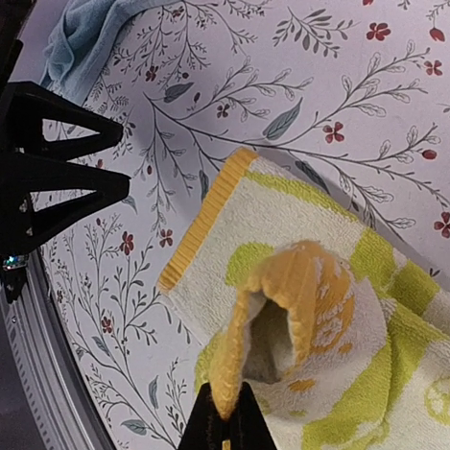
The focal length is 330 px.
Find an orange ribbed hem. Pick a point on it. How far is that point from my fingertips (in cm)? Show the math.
Where the fingertips would meet: pixel (226, 395), depth ~ 9.3 cm
Orange ribbed hem: pixel (238, 163), depth ~ 19.2 cm
Ahead = object depth - fingertip depth = 19.2 - 9.3 = 9.9 cm
Right of the fingertips ~ 0.8 cm
Down from the fingertips ~ -9.1 cm
Distance = sqrt(ahead**2 + right**2 + down**2) = sqrt(9.9**2 + 0.8**2 + (-9.1)**2) = 13.5 cm
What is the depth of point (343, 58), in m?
0.181
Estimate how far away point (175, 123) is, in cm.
25.7
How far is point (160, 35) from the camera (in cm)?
29.2
